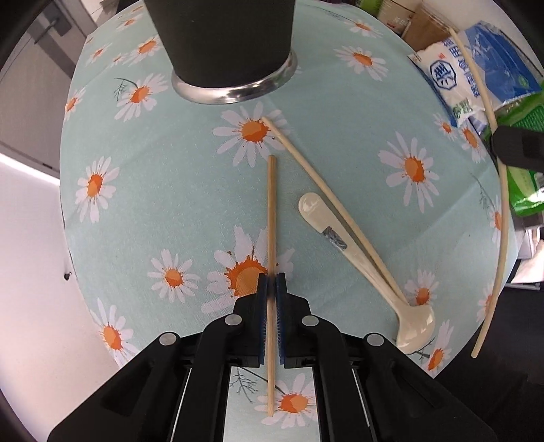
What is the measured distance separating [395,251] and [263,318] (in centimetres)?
10.8

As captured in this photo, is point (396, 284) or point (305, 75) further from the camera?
point (305, 75)

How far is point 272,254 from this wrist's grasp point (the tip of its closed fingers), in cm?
1.8

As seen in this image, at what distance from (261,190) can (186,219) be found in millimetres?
54

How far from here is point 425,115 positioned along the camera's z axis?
0.492ft

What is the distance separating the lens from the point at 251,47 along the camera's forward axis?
10.3 centimetres

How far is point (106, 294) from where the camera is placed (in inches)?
4.92

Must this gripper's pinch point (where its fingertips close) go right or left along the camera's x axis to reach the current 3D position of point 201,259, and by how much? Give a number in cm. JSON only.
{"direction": "left", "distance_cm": 4.6}

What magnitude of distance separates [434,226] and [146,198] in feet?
0.75

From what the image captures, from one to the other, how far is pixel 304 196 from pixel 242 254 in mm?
54

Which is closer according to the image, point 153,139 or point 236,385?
point 236,385

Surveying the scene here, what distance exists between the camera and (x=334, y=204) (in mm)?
135

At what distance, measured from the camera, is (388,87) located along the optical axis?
0.15m

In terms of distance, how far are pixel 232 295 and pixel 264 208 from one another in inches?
2.38

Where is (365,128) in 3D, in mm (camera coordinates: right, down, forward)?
(75, -80, 145)

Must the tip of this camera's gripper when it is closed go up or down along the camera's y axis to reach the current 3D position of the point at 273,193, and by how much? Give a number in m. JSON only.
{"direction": "up", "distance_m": 0.057}

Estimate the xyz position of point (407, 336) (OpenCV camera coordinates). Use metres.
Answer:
(0.098, 0.080, 0.115)

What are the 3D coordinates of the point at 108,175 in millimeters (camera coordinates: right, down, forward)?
(-142, -45, 136)

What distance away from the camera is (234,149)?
14.0 centimetres

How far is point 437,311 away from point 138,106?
0.33m

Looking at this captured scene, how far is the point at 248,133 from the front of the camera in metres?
0.14

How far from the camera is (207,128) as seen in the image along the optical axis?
142mm

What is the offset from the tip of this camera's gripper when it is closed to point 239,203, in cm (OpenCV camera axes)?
(-2.1, -5.1, 0.5)

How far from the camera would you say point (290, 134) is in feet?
0.47
